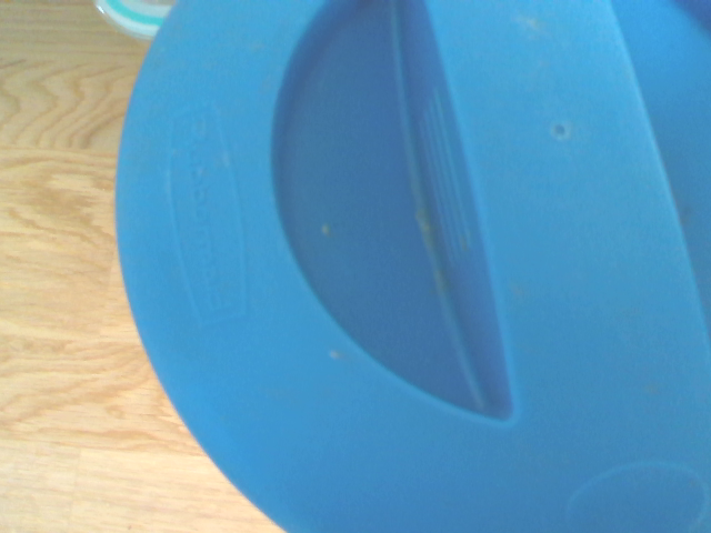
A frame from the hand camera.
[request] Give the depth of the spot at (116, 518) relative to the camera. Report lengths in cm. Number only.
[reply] 31.7
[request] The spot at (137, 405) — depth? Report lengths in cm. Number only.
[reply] 32.9
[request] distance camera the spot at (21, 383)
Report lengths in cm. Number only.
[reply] 33.1
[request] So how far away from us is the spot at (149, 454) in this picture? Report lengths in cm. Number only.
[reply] 32.4
